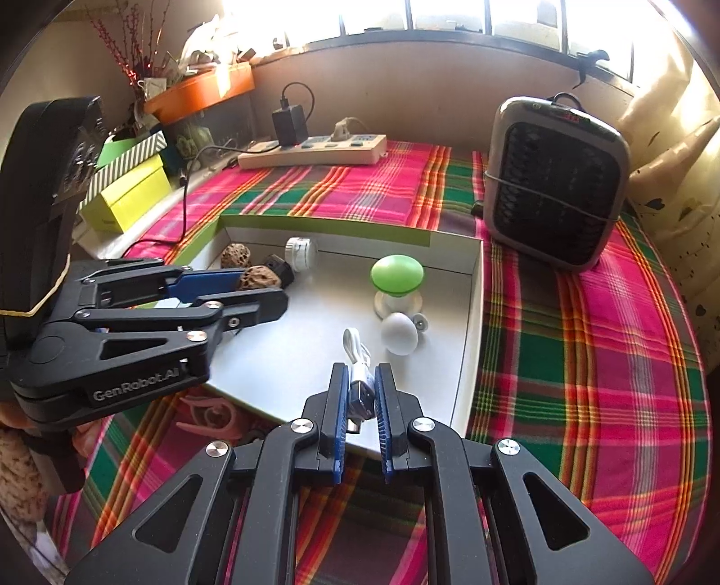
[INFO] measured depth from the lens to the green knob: 164 mm
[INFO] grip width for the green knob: 32 mm
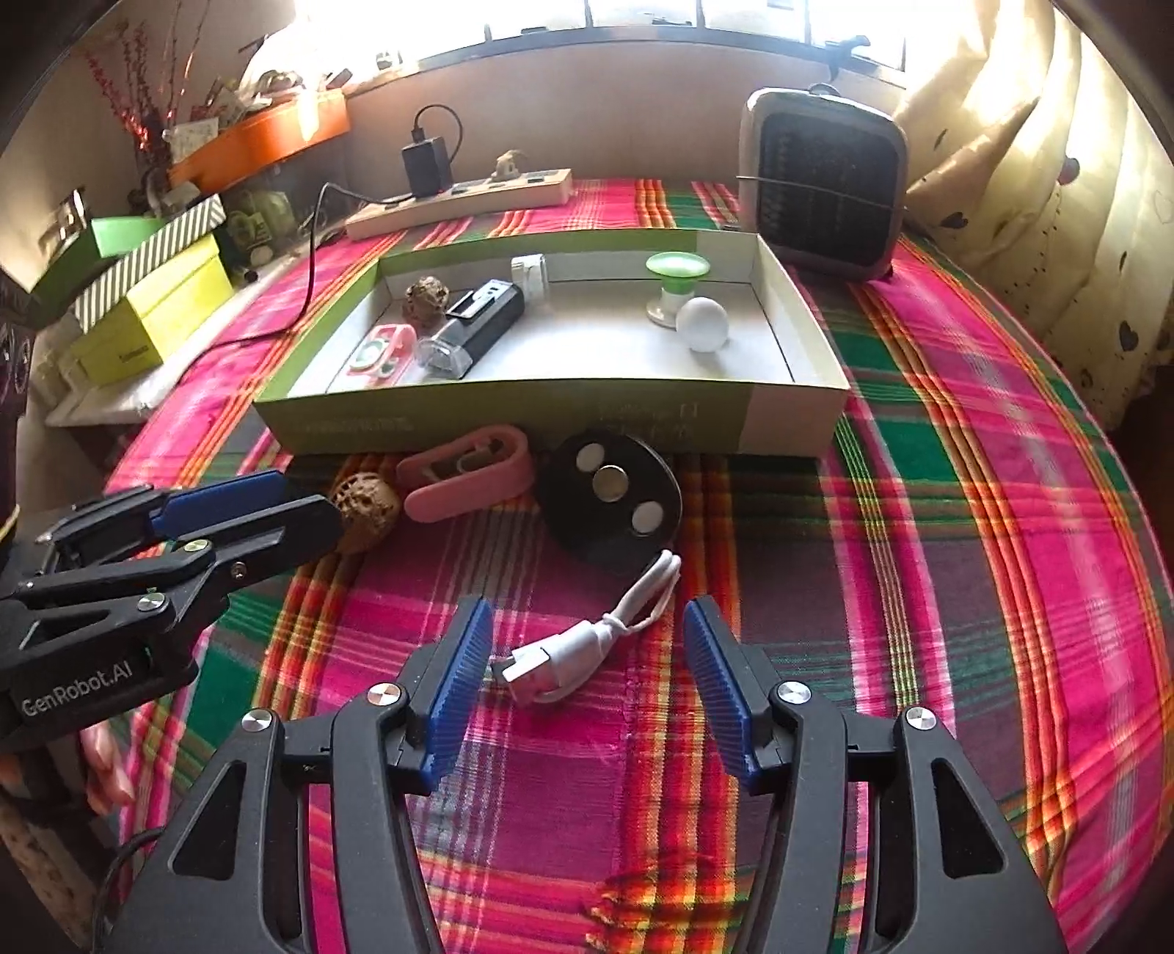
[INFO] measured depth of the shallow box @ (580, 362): 204 mm
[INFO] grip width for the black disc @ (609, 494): 46 mm
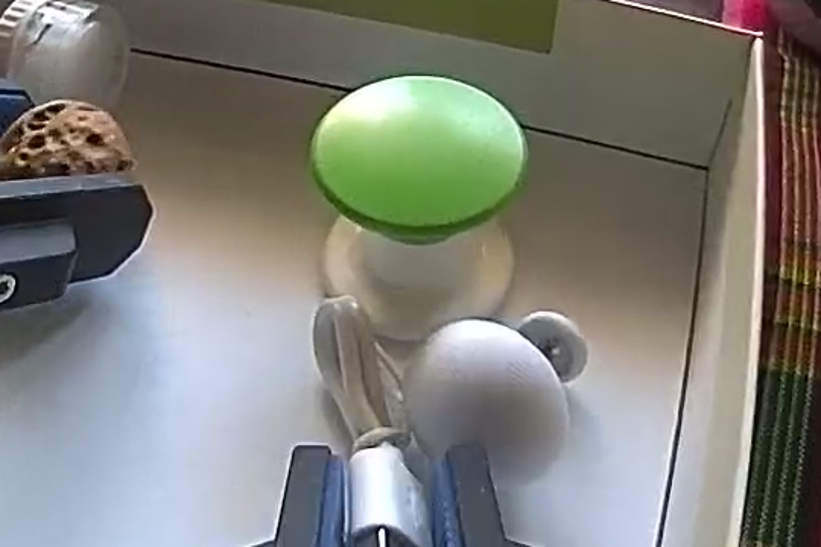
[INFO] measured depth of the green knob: 139 mm
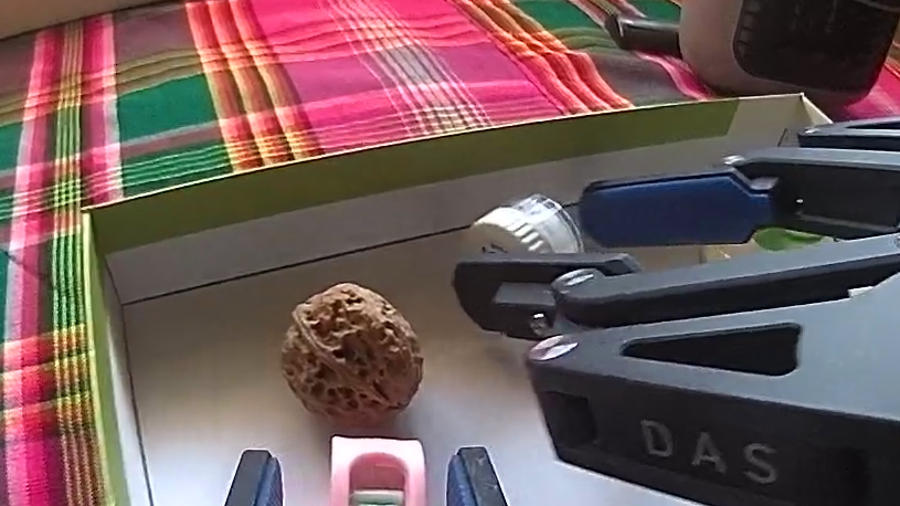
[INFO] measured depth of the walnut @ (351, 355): 139 mm
